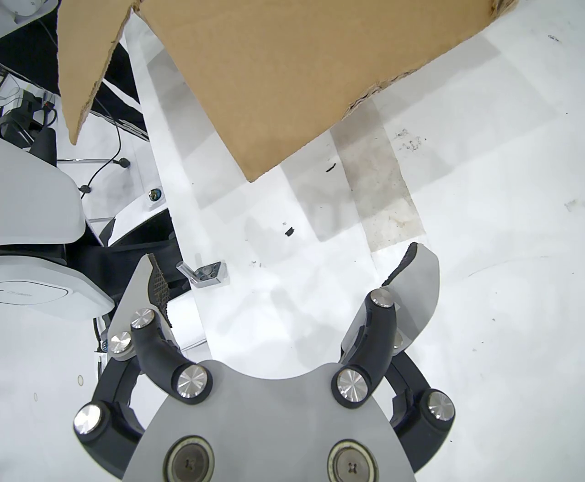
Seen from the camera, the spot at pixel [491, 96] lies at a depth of 17.5 centimetres.
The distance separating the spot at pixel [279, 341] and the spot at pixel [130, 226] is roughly 80.2 centimetres.
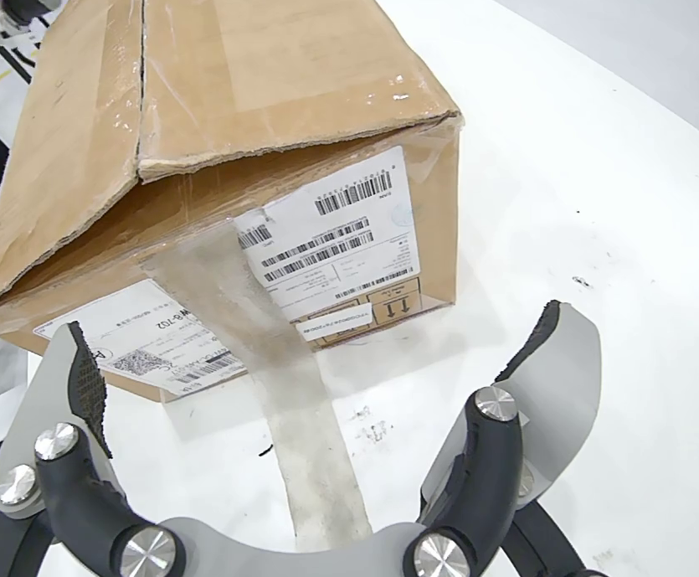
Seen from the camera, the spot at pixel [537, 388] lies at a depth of 8.6 centimetres.
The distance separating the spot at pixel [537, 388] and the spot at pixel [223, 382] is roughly 25.1 centimetres.
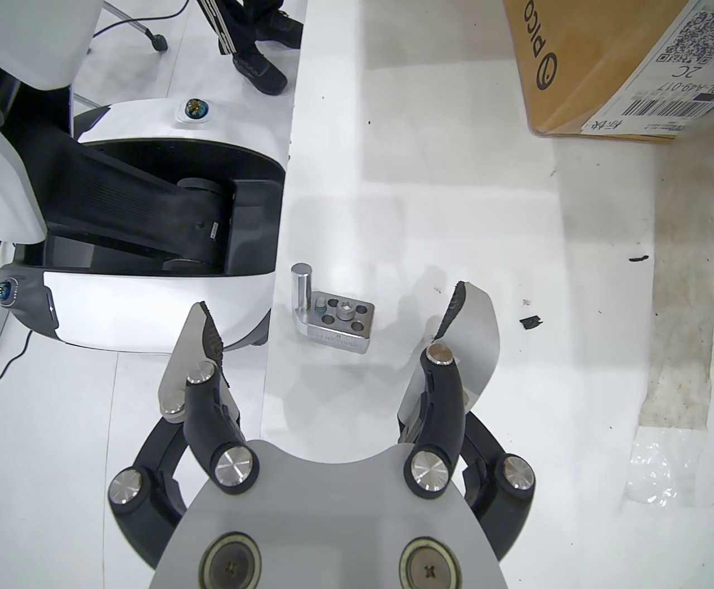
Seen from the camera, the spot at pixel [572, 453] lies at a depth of 12.9 centimetres.
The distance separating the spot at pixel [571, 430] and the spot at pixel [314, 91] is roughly 25.0 centimetres.
